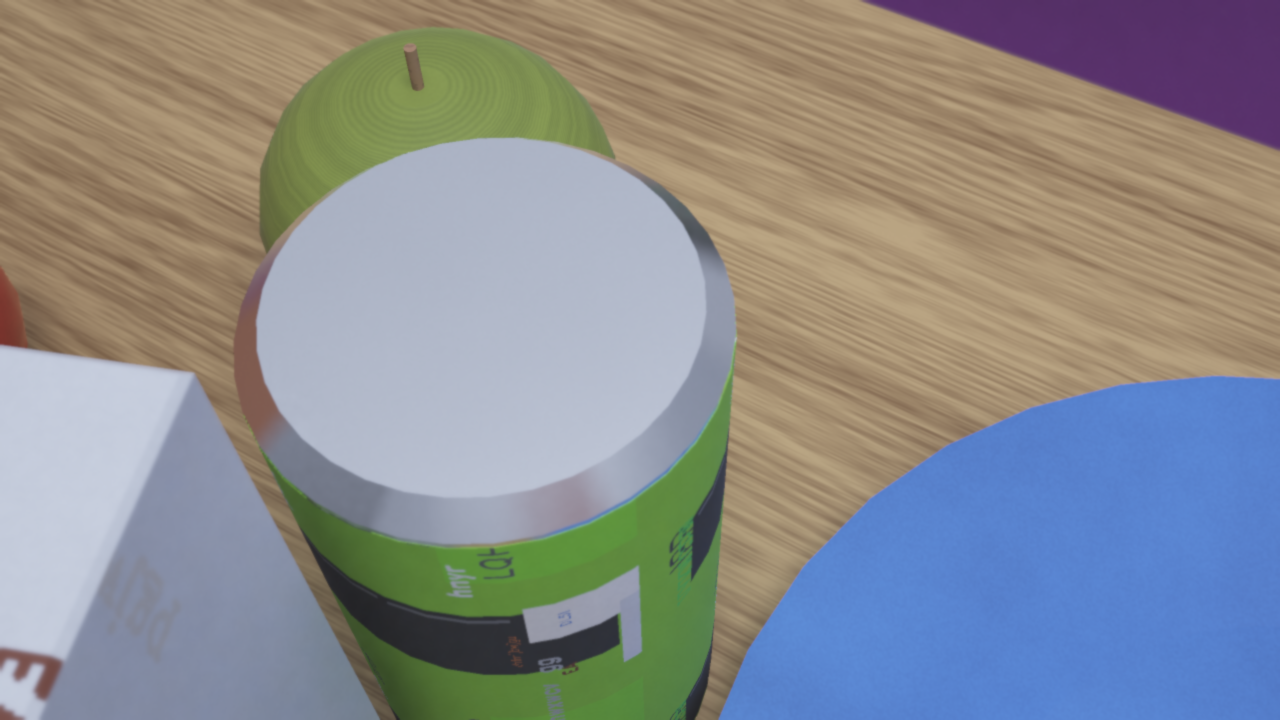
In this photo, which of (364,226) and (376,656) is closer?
(364,226)

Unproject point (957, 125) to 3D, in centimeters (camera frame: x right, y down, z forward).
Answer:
(8.7, -6.4, 35.2)

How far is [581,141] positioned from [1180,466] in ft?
0.474

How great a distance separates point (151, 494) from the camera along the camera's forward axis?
0.354 ft

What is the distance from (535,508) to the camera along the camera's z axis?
0.151 m

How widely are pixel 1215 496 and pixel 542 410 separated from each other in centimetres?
17.8

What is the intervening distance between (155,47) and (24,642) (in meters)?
0.314

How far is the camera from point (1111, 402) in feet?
0.914

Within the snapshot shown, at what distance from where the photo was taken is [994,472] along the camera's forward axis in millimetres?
271

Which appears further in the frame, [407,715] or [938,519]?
[938,519]

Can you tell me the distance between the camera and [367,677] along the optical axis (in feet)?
0.870

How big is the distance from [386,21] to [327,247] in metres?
0.227

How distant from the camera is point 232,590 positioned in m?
0.127

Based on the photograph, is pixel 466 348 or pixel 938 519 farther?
pixel 938 519

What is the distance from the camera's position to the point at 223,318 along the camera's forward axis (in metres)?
0.318

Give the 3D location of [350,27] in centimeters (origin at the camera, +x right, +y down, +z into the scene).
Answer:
(-8.5, -9.8, 37.8)

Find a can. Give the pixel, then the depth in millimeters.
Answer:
(503, 427), 156 millimeters

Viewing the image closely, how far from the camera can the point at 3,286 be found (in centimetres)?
28.0
